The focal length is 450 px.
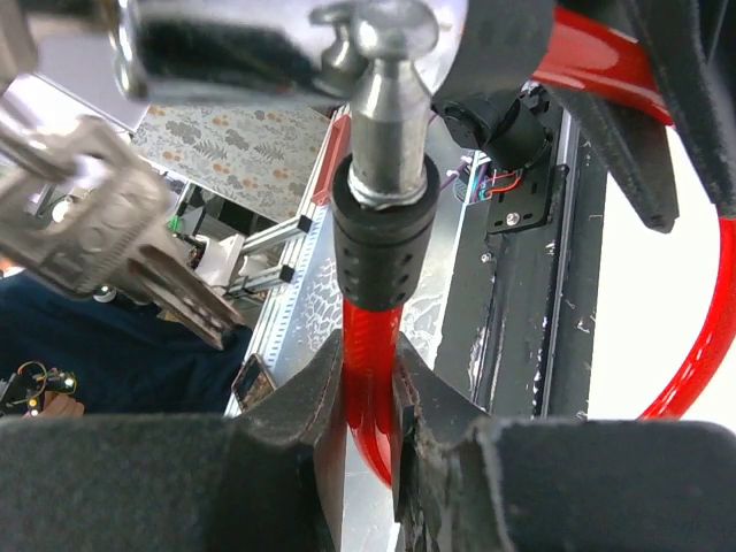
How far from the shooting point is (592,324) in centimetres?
37.8

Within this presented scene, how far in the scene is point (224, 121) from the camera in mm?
2251

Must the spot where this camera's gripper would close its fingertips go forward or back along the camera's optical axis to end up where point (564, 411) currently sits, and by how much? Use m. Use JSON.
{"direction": "forward", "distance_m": 0.221}

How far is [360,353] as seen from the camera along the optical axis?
0.11m

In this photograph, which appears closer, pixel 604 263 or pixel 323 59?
pixel 323 59

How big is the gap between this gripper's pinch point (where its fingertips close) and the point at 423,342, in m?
0.36

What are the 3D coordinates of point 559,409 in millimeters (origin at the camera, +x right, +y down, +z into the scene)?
(157, 108, 374)

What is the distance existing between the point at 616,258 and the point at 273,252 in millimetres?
739

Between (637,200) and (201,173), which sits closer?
(637,200)

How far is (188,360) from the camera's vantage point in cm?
101.7

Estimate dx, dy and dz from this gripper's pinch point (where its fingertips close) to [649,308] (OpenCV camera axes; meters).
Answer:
(0.215, 0.003, 0.197)

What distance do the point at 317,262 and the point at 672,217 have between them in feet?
2.23

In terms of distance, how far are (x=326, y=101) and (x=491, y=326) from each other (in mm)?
408

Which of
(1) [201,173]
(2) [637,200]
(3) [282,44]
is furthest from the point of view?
(1) [201,173]

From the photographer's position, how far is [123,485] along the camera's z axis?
0.03 meters

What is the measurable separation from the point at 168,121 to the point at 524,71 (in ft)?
7.83

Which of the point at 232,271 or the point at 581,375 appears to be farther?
the point at 232,271

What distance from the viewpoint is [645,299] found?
351mm

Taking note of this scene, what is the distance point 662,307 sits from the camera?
339 millimetres

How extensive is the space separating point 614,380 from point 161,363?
91.9 cm

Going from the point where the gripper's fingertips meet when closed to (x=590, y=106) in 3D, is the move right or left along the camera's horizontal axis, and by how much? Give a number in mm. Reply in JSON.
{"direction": "right", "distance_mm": 55}

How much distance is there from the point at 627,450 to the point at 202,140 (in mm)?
2410

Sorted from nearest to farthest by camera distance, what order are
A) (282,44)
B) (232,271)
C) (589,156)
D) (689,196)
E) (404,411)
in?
(282,44) → (404,411) → (689,196) → (589,156) → (232,271)

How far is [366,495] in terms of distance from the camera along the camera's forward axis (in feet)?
1.55

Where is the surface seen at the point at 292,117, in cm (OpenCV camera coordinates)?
(-43.4, -89.3, 245.3)

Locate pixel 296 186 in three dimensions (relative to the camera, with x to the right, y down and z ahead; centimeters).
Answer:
(-39.8, -49.4, 235.9)

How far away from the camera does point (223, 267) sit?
101.7cm
